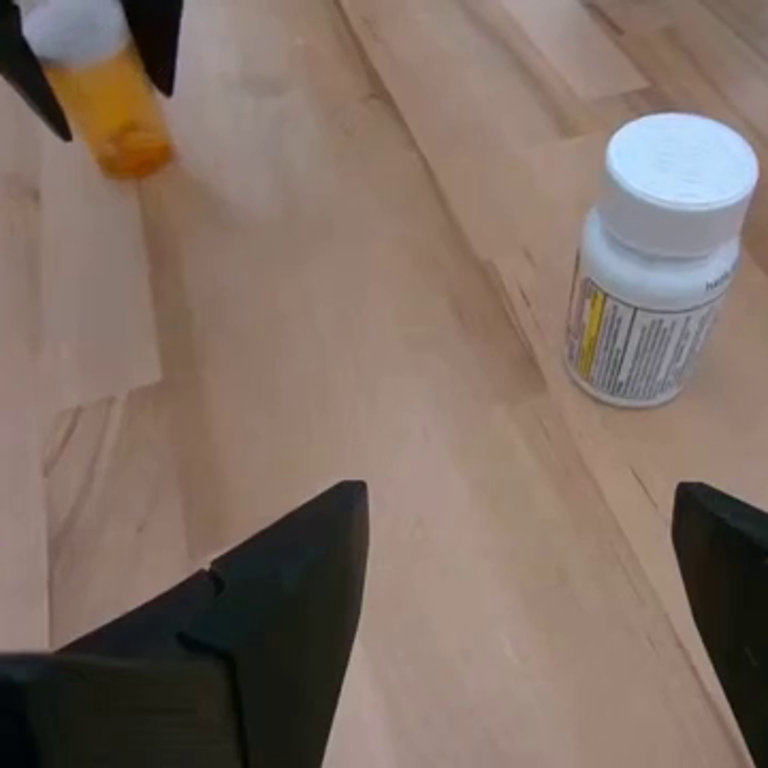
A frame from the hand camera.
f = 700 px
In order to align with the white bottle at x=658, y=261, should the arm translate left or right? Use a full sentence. Measured against the claw, the white bottle at x=658, y=261 lies right.
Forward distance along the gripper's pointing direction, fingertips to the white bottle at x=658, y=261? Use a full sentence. The approach depth from the fingertips to the white bottle at x=658, y=261 is about 4.3 inches.
